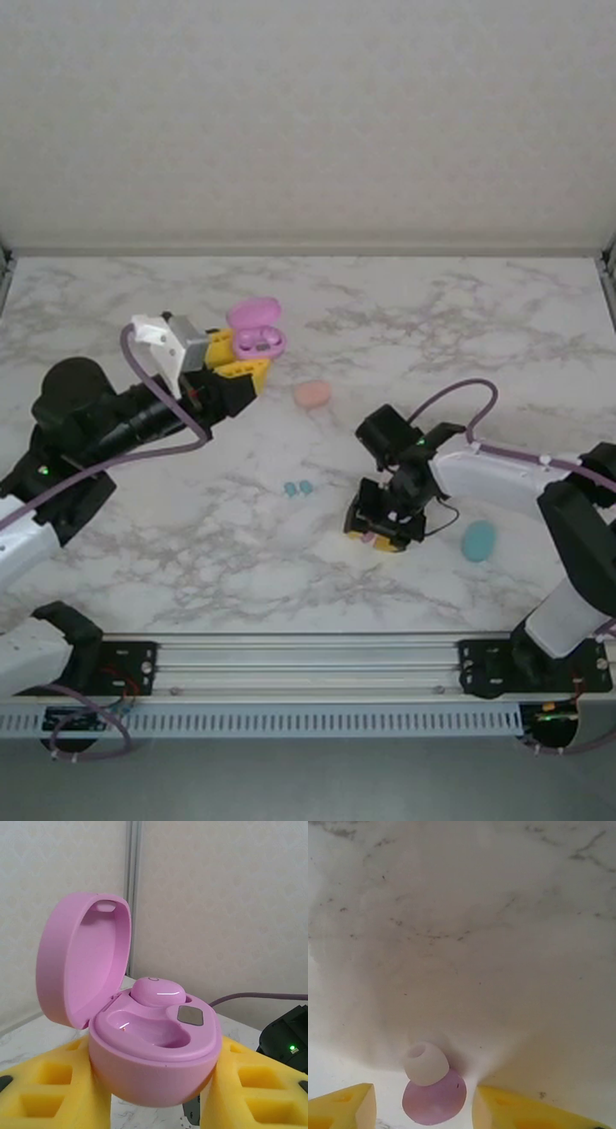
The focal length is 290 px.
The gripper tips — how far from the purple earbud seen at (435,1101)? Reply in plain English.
From the fingertips, the distance to the purple earbud seen at (435,1101) comes to 1.1 centimetres.
